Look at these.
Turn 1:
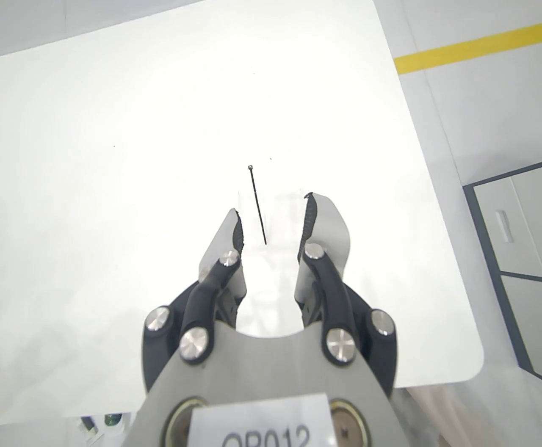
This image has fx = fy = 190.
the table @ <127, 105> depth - 0.292 m
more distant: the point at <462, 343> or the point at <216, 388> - the point at <462, 343>
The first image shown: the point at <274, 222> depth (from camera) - 0.251 m
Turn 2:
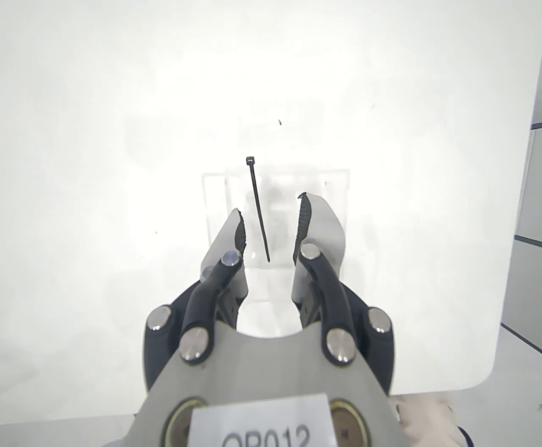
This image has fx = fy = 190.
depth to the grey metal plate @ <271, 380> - 0.051 m
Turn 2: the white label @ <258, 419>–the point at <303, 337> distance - 0.022 m
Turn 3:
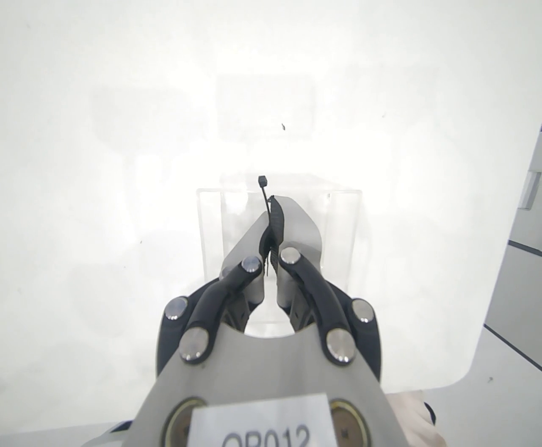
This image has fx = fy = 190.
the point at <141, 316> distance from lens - 0.173 m
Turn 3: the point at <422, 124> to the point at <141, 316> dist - 0.286 m
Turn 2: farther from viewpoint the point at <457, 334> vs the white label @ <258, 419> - the point at <457, 334>
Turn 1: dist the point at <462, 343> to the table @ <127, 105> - 0.547 m
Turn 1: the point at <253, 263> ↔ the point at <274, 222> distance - 0.060 m
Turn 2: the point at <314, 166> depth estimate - 0.157 m
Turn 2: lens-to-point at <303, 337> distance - 0.061 m
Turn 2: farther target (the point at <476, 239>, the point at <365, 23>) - the point at <476, 239>
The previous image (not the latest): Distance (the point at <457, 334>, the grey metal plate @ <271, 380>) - 0.242 m
